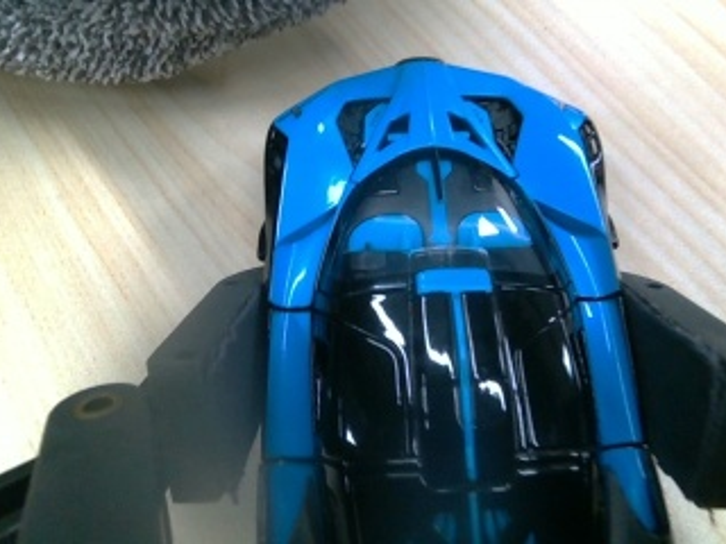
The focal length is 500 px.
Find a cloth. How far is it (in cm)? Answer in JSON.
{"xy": [66, 39], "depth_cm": 10.8}
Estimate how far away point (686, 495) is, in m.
0.068
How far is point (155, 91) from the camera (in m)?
0.132
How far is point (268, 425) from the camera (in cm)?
7.4
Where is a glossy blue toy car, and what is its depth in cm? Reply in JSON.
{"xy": [454, 434], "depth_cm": 7.0}
